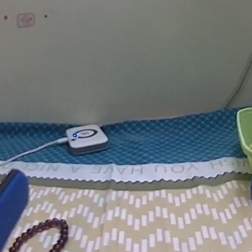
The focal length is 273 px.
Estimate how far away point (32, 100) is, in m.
0.477
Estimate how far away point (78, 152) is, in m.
0.396
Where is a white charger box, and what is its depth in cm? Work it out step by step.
Pixel: (87, 139)
Edge pixels: (67, 142), (106, 135)
Apparent size = sqrt((106 - 67)^2 + (142 - 135)^2) = 40 px
True size ≈ 6.4 cm
Distance from the camera = focal length * true size / apparent size = 273 * 6.4 / 40 = 43.7 cm
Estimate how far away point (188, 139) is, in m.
0.429
